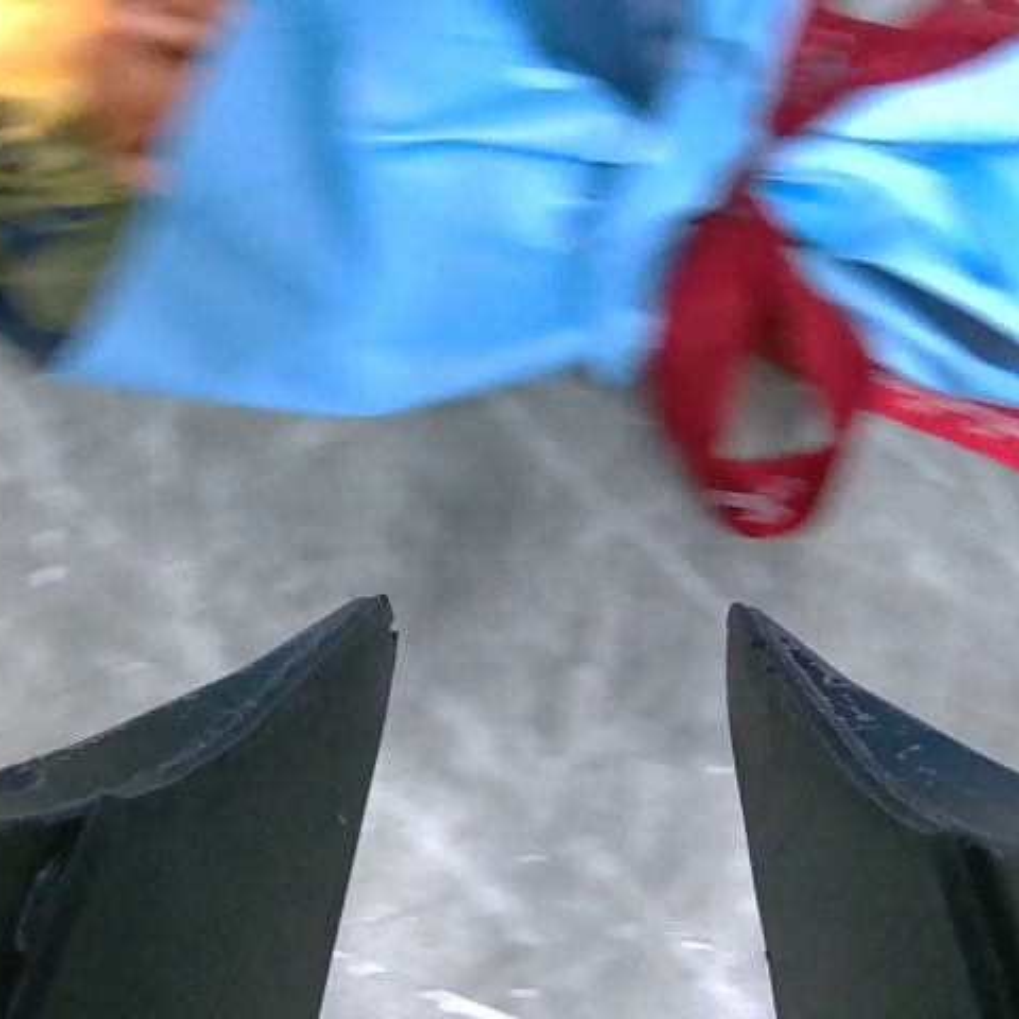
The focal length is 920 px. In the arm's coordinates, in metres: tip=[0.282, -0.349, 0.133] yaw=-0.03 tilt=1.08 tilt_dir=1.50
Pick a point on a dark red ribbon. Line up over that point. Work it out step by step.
Dark red ribbon: pixel (744, 308)
Spot straight below the gripper: (539, 651)
Offset right in the picture ≈ 0.049 m
Offset up in the picture ≈ 0.086 m
Picture right, in the arm's axes = (cos(yaw), sin(yaw)) = (cos(-0.03), sin(-0.03)) = (1.000, -0.030)
Picture up, in the arm's axes = (-sin(yaw), cos(yaw)) = (0.030, 1.000)
Move = offset right · picture right + offset up · picture up = 0.049 · (1.000, -0.030) + 0.086 · (0.030, 1.000) = (0.052, 0.085) m
Target = tip + move = (0.282, -0.349) + (0.052, 0.085) = (0.334, -0.264) m
Length of the move = √(0.052² + 0.085²) = 0.100 m
Lined up before moving (within 0.02 m)? 0.100 ≥ 0.02, so no
